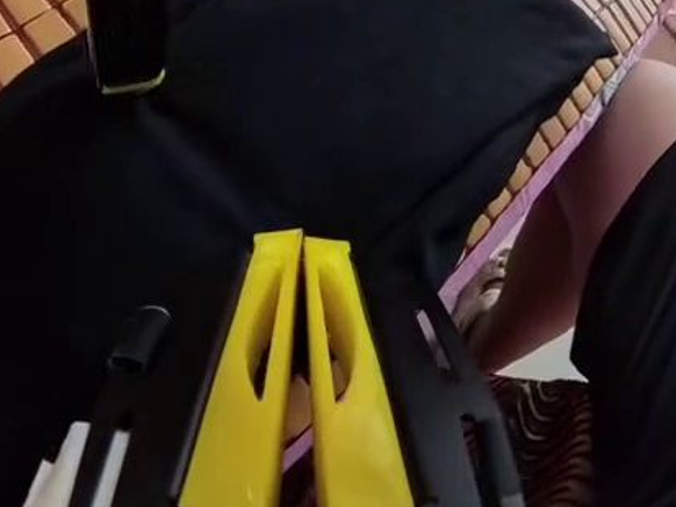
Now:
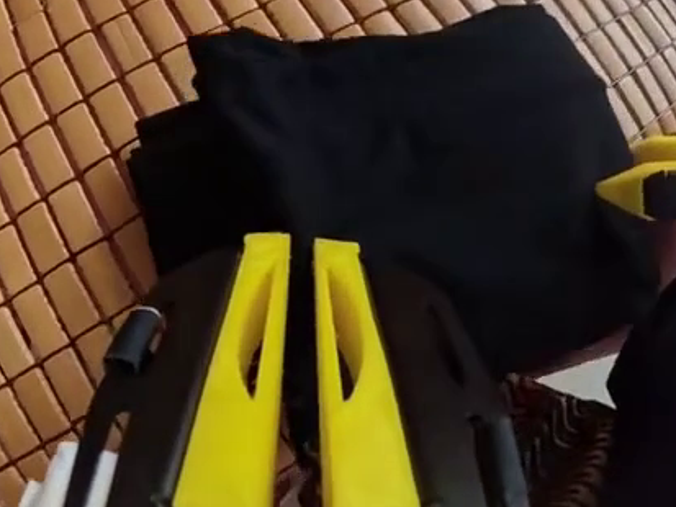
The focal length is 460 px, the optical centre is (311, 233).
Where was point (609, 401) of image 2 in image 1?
[578, 375]
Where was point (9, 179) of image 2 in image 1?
out of view
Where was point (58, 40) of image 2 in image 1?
out of view
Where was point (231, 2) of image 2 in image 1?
out of view
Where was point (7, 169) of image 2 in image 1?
out of view
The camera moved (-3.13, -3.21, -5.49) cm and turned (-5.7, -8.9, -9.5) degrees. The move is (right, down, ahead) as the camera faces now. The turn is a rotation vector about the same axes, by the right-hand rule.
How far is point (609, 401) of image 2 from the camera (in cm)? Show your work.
Same point in image 1: (578, 375)
Lens distortion: too large to triangulate
Estimated depth ~ 31.1 cm
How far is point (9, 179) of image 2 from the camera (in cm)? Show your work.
Same point in image 1: out of view, so can't triangulate
Estimated depth ~ 24.6 cm
